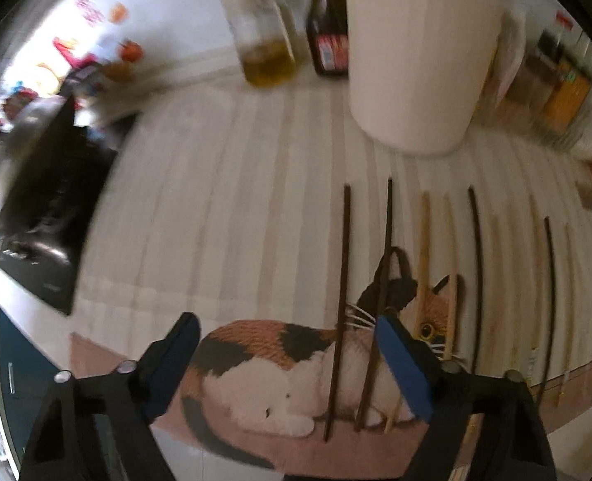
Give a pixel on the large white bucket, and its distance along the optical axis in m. [418, 55], 0.148 m
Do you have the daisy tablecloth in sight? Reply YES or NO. NO.
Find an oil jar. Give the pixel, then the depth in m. [263, 43], 0.281 m
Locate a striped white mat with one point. [244, 196]
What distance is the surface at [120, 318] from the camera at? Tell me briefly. Depth: 0.248 m.
